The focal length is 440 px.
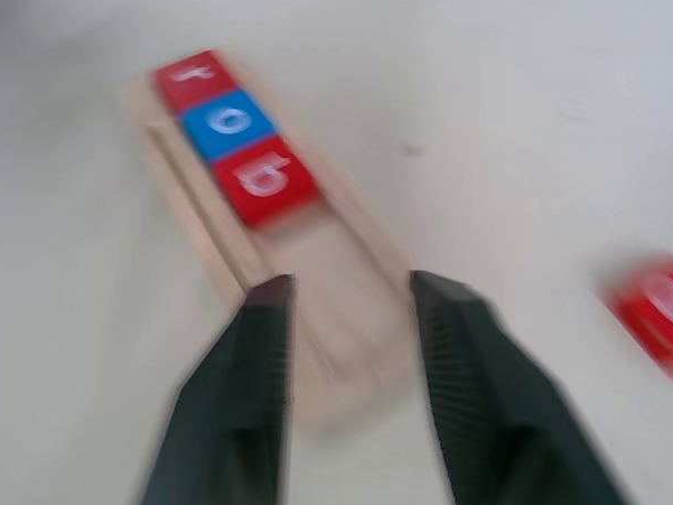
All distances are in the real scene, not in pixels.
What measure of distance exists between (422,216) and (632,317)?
0.083 meters

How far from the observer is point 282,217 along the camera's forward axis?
178 millimetres

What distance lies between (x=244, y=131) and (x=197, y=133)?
0.020 metres

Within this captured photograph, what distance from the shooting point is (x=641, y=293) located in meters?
0.157

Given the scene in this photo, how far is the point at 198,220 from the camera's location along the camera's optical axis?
0.564ft

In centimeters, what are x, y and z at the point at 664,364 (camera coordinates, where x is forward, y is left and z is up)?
(15.3, -11.3, -3.9)

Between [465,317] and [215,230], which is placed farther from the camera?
[215,230]

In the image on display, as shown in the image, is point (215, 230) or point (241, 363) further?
point (215, 230)

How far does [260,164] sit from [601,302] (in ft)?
0.460

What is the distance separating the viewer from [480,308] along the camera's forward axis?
77 millimetres

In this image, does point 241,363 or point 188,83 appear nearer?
point 241,363

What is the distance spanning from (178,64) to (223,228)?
98mm

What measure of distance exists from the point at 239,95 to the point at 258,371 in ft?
0.526

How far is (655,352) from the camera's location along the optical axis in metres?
0.154

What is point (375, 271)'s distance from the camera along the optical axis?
16.7 centimetres

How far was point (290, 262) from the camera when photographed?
6.65 inches

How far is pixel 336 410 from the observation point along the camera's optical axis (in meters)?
0.134

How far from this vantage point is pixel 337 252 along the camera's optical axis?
171 mm

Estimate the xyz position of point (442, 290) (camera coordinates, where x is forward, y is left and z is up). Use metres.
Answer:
(0.084, -0.020, -0.007)

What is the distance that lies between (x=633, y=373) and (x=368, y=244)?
4.03 inches

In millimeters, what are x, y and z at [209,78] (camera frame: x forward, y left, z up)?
(203, 59, 81)
